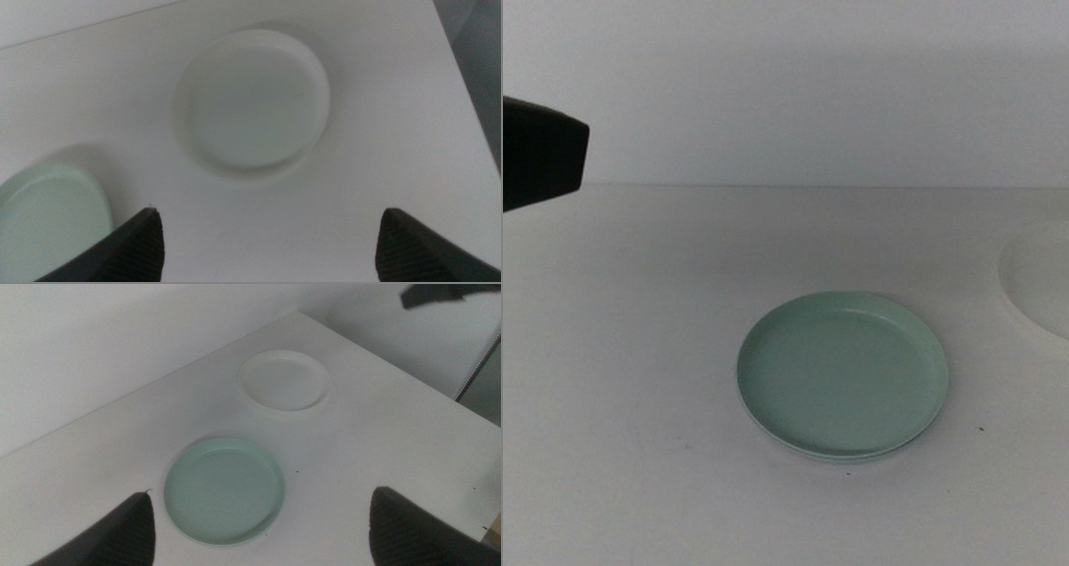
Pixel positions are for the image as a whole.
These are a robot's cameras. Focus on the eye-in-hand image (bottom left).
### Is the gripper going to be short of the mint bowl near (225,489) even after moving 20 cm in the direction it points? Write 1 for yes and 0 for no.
1

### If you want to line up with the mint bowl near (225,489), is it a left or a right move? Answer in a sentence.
To grasp the mint bowl near (225,489), the jaws have to slide left.

